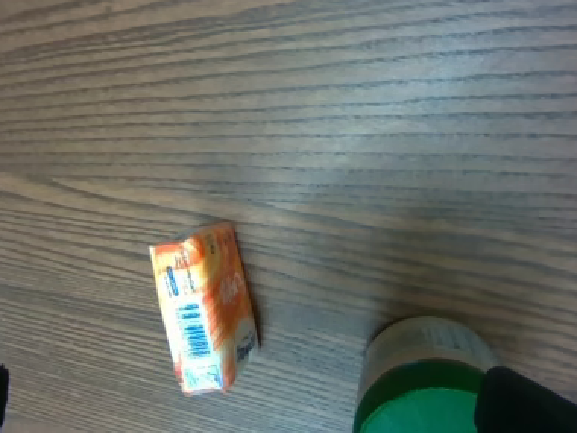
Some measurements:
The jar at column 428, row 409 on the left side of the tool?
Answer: no
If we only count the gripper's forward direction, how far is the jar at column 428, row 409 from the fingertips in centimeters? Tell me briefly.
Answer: Something like 5.1 cm.
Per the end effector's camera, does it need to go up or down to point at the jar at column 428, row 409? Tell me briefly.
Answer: Looks like down.
